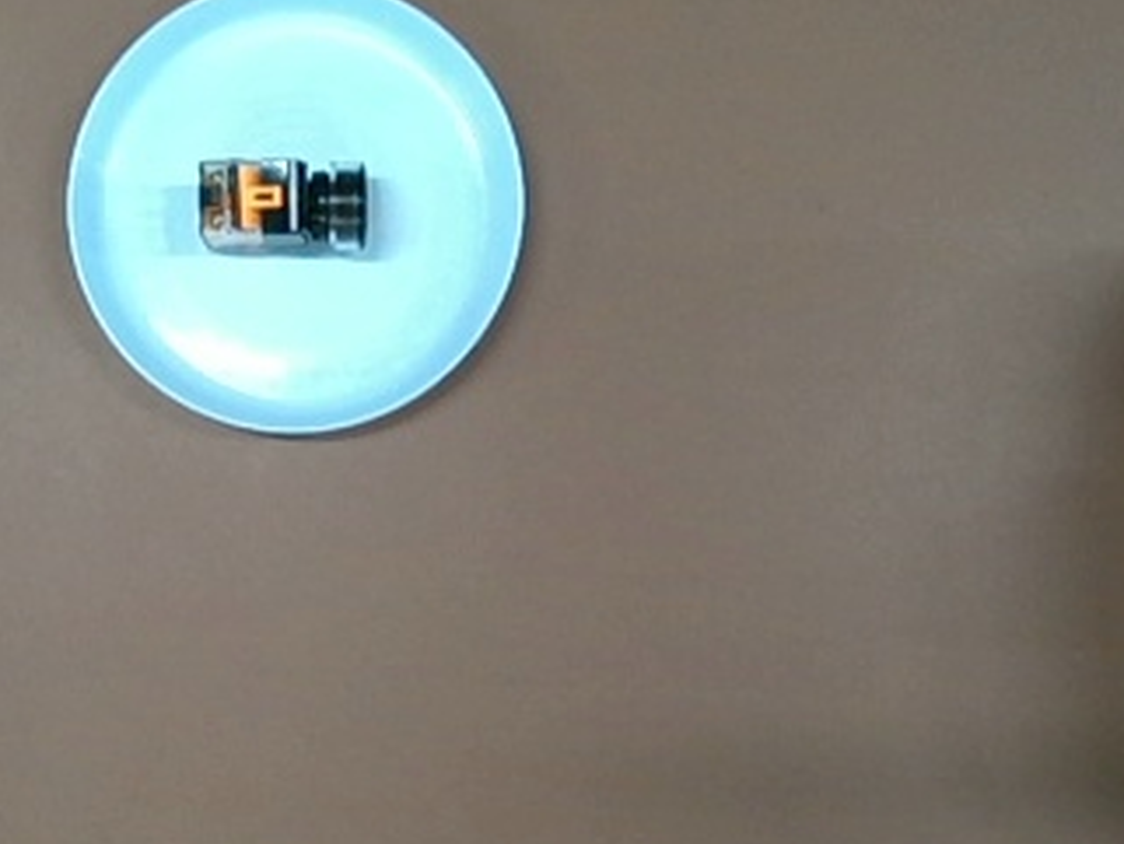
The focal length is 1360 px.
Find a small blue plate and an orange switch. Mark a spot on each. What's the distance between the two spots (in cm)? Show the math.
Small blue plate: pixel (302, 372), depth ≈ 56.6 cm
Orange switch: pixel (288, 208), depth ≈ 52.9 cm
Offset across the image ≈ 5.9 cm
Depth offset = 56.6 − 52.9 = 3.7 cm
Total distance = √(offset across the image² + depth offset²) = √(5.9² + 3.7²) = 7.0 cm
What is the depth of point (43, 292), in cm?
57.2
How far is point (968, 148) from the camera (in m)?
0.562
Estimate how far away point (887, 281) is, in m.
0.564
